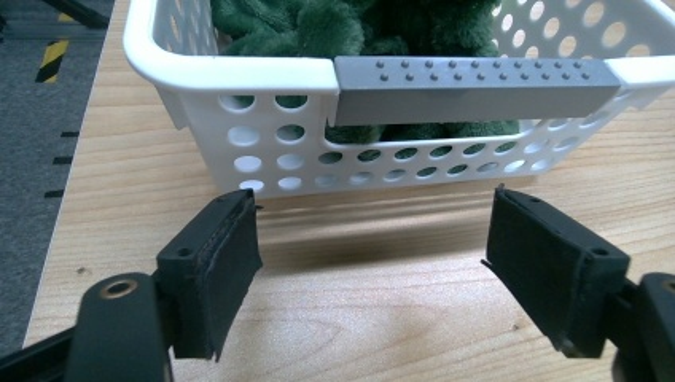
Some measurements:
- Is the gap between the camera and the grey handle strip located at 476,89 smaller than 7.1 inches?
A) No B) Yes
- B)
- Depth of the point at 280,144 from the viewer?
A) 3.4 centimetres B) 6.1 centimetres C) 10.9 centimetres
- C)
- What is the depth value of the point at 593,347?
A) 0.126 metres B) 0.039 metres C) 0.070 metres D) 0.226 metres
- C)
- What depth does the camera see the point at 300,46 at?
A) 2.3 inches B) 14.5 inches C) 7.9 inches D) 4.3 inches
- D)
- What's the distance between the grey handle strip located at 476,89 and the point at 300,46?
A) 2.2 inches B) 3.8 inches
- A)
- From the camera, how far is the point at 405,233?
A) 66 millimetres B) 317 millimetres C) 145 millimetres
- C)
